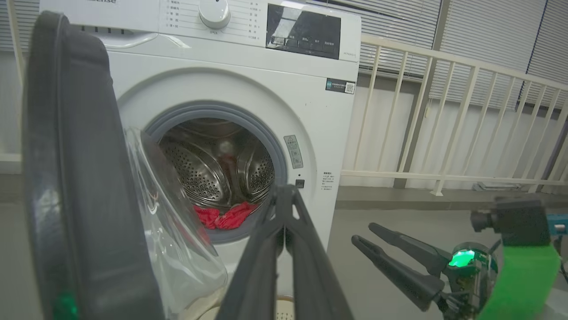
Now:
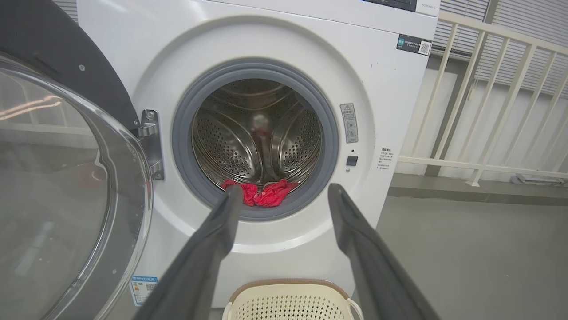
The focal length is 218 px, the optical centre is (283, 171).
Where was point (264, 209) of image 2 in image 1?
[225, 231]
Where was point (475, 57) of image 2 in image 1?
[426, 79]
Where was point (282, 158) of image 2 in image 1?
[249, 180]
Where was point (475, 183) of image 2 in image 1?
[439, 192]
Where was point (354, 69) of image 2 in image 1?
[291, 107]
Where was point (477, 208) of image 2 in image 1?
[440, 216]
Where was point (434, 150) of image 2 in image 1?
[399, 164]
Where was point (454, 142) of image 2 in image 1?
[417, 155]
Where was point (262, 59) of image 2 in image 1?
[211, 101]
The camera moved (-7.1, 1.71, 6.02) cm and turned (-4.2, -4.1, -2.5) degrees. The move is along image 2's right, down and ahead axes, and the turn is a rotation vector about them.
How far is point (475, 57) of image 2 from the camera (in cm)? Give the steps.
Match in image 1: (426, 79)
Lens distortion: too large to triangulate
Estimated depth ~ 126.9 cm
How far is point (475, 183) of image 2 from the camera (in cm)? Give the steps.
Match in image 1: (439, 192)
Lens distortion: too large to triangulate
Estimated depth ~ 160.0 cm
